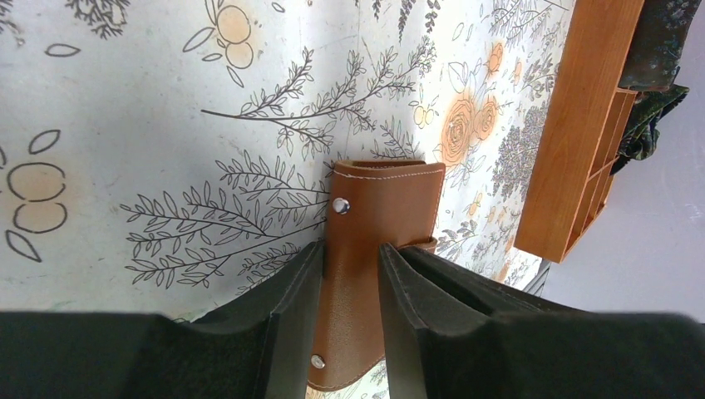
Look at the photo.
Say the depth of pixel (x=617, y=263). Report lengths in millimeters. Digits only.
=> 552
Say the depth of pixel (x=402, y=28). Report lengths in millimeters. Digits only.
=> 152
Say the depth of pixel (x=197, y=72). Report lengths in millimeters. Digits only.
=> 95
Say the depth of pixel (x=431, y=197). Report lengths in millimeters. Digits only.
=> 176
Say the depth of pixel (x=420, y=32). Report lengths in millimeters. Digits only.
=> 161
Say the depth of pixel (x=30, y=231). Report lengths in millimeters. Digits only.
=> 79
